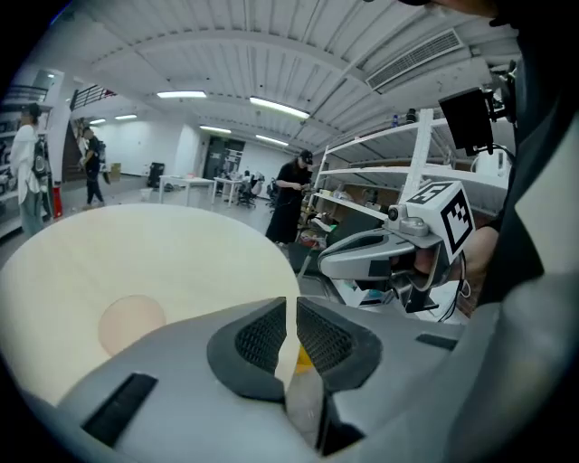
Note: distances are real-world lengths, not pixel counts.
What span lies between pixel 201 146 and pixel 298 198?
592.1cm

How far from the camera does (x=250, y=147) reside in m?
4.796

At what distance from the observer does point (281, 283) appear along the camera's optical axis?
0.365 m

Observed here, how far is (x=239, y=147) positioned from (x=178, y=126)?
7.893 feet

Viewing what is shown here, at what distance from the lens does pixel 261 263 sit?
0.427 meters

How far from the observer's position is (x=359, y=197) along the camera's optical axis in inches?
89.83

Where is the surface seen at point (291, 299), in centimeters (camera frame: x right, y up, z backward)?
(0.5, -17.1, -31.6)

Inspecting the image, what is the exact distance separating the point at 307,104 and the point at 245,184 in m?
2.836

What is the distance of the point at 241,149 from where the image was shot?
4.807 meters

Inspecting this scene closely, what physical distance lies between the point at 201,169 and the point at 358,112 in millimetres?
6024

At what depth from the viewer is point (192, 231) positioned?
18.90 inches

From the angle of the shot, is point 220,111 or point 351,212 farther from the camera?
point 220,111

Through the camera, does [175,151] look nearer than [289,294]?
No

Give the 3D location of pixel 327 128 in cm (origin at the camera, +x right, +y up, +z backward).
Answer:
(101.6, 278.1, -314.6)

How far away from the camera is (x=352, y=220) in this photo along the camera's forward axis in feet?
4.324

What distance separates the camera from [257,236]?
0.607 meters

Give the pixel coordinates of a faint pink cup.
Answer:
[132, 325]

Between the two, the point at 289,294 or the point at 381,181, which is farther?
the point at 381,181
